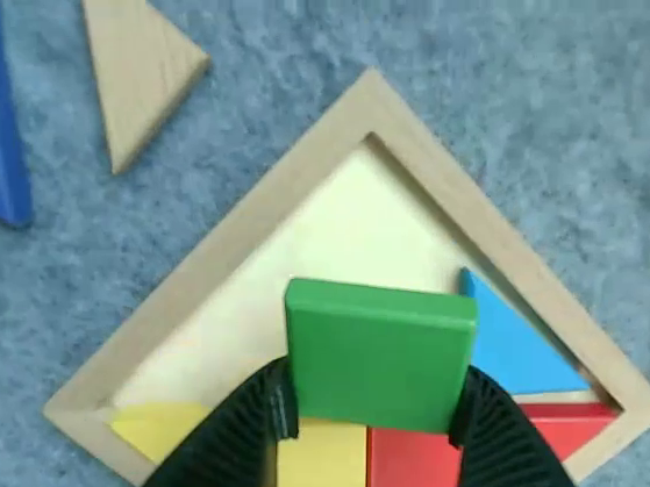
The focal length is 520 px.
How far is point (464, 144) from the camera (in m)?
0.131
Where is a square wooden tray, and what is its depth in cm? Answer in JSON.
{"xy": [450, 174], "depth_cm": 12.4}
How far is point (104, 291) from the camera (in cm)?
13.6
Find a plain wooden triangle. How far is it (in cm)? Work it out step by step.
Position in the image: (134, 71)
Endpoints: (96, 87), (207, 67)
Size in the image = √((207 - 96)² + (87 - 67)²) = 113 px
Physical size ≈ 2.4 cm
Distance from the camera = focal length × physical size / size in the image = 520 × 2.4 / 113 = 11.0 cm
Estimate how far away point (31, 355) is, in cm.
13.9
